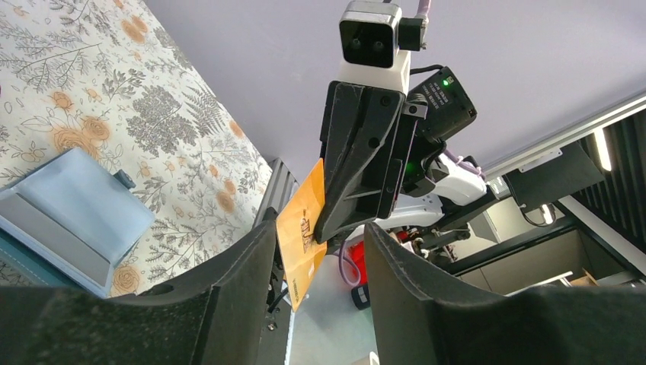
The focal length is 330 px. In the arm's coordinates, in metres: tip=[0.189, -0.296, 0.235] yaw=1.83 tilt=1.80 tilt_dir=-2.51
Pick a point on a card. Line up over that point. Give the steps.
Card: pixel (302, 250)
Where the gripper would land: below the image
Error right in the image ≈ 0.021 m
Error up in the image ≈ 0.027 m
Image right, in the arm's axes = (cos(yaw), sin(yaw)) = (cos(1.83), sin(1.83)) = (-0.256, 0.967)
Image up, in the arm's axes = (-sin(yaw), cos(yaw)) = (-0.967, -0.256)
Move = error right × image right + error up × image up = 0.021 × (-0.256, 0.967) + 0.027 × (-0.967, -0.256) = (-0.031, 0.013) m
New position = tip + move = (0.189, -0.296) + (-0.031, 0.013) = (0.158, -0.283) m
Distance to move = √((-0.031)² + 0.013²) = 0.034 m
Lined up to begin with (within 0.02 m)? 0.034 ≥ 0.02, so no
